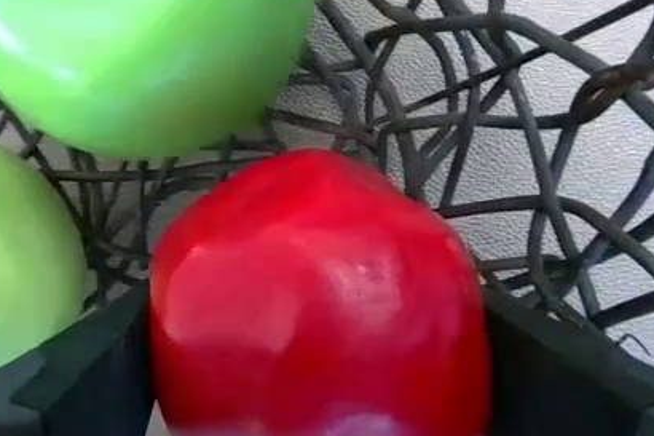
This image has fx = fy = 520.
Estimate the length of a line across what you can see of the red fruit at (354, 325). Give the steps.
Real span ≈ 5.4 cm
Opposite edges: (152, 325), (484, 325)
Span in the image = 484 − 152 = 332 px
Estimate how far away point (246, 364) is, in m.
0.08
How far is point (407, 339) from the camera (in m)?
0.07
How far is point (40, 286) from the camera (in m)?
0.12
